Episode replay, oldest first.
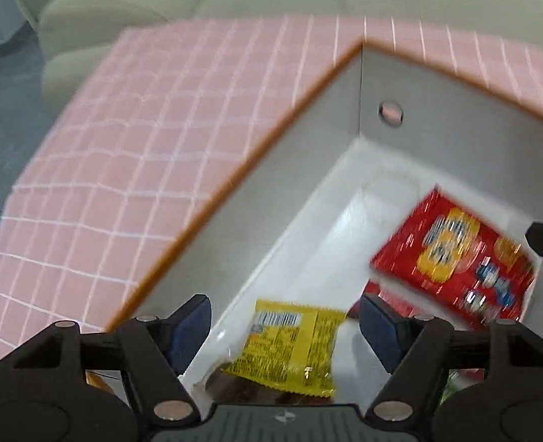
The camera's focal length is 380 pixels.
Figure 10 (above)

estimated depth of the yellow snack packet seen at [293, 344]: 22.6 cm
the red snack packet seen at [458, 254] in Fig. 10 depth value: 24.9 cm
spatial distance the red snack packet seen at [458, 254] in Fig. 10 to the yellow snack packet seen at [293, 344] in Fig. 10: 13.6 cm
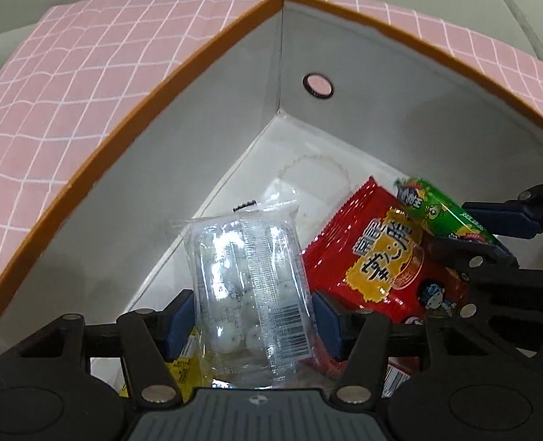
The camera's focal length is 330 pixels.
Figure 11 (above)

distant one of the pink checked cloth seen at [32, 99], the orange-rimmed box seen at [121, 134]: the pink checked cloth
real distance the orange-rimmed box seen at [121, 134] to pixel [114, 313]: 11.8 cm
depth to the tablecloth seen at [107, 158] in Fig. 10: 38.1 cm
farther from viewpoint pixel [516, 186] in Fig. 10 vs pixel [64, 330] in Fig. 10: pixel [516, 186] in Fig. 10
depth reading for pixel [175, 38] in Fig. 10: 49.4 cm
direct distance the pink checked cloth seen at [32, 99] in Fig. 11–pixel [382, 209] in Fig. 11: 35.7 cm
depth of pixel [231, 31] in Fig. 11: 14.3 cm
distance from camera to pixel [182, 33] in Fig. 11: 30.8 cm
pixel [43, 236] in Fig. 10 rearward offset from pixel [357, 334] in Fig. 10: 8.6 cm
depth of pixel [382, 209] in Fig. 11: 20.3 cm
